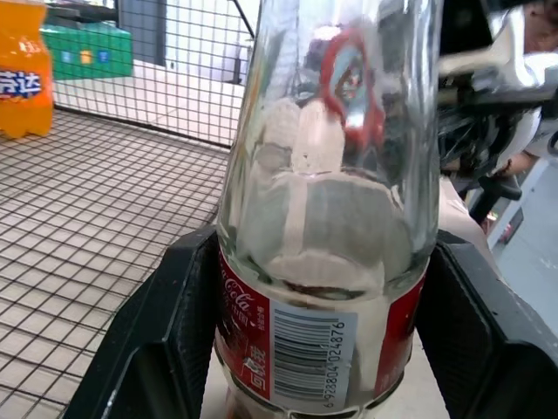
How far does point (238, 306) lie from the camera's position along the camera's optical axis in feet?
0.23

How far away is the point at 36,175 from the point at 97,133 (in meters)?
0.11

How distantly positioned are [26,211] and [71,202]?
30mm

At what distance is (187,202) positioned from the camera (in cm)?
29.6

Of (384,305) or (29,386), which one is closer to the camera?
(384,305)

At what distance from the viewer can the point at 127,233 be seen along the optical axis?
9.75 inches

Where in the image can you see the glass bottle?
(327, 218)

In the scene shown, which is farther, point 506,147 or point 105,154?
point 105,154

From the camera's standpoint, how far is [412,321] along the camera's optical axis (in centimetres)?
7.5

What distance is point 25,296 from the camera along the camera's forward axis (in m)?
0.19

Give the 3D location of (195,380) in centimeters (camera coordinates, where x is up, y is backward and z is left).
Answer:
(-3.3, -6.7, 1.7)

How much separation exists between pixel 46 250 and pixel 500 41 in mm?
289

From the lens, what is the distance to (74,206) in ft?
0.87

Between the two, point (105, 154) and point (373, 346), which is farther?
point (105, 154)

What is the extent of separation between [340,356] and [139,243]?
0.677ft

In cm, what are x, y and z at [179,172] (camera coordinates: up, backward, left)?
(3.8, -34.2, 10.1)

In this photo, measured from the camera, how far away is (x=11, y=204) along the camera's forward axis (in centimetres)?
25.3

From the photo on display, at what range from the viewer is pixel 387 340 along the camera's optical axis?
0.07 metres
